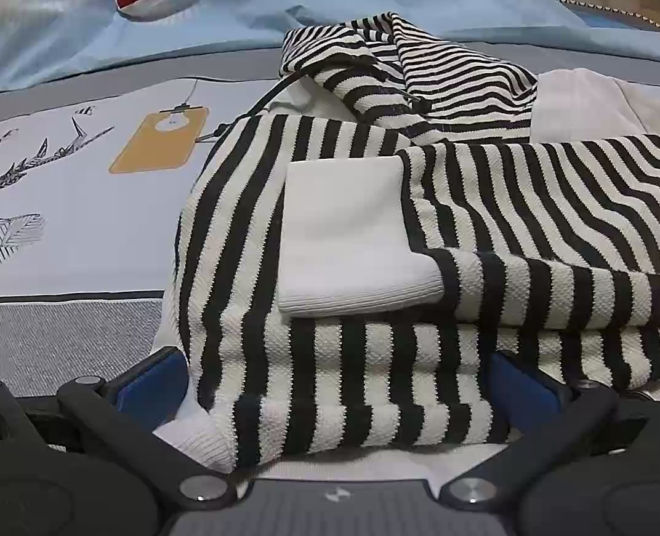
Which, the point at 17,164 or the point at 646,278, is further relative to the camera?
the point at 17,164

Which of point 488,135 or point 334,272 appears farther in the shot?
point 488,135

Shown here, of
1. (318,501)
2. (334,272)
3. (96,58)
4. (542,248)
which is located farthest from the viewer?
(96,58)

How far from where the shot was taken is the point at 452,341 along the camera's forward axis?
0.144 metres

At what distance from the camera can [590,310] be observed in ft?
0.440

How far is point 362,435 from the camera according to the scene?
0.430 feet

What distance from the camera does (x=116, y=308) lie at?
194 millimetres

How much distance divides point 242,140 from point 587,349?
0.643ft

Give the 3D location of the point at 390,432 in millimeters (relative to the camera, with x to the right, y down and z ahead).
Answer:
(18, 50, 131)

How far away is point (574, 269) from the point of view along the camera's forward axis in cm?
13.6

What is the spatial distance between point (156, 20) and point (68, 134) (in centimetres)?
37.8

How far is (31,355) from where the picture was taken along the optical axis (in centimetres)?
17.0

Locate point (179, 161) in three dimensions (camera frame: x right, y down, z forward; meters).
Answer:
(-0.107, -0.074, 0.307)

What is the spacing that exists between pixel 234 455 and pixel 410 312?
0.230 feet

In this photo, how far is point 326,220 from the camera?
18.7 cm

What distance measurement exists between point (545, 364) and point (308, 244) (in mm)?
96

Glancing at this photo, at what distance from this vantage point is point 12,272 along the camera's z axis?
0.215 metres

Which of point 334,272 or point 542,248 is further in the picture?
point 542,248

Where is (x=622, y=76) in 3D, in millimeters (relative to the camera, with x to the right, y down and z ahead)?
(393, -253, 484)

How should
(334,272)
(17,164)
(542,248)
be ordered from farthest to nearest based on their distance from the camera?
(17,164), (542,248), (334,272)

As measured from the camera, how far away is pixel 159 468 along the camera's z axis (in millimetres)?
66

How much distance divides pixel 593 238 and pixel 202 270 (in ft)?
0.548

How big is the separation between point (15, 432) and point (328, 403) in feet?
0.296
